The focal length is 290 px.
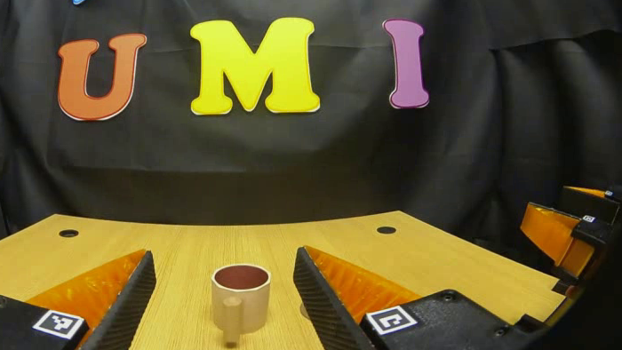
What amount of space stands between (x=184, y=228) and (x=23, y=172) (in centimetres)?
58.9

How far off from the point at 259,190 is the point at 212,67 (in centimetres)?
40.6

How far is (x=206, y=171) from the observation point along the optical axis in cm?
72.3

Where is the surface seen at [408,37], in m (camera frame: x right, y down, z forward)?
(0.347, -0.471, 0.788)

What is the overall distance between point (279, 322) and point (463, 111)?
2.766ft

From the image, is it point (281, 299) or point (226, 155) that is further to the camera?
point (226, 155)

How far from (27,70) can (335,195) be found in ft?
3.572

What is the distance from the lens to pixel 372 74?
2.574 feet

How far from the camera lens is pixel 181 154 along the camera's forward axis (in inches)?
27.51

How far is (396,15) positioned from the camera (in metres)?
0.794

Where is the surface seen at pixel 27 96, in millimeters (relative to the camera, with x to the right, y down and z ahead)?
(-843, -249, 508)

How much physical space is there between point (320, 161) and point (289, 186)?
11.8cm

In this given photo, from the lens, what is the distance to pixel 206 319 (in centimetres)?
34.9

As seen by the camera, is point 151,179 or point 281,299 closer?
point 281,299

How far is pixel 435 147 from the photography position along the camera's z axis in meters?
0.854

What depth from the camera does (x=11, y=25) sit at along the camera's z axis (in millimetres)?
399

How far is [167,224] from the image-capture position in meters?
0.730

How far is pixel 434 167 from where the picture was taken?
0.868m

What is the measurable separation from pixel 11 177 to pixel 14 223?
0.621 ft

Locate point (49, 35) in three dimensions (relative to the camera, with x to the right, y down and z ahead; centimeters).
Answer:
(-82.0, -50.3, 51.5)
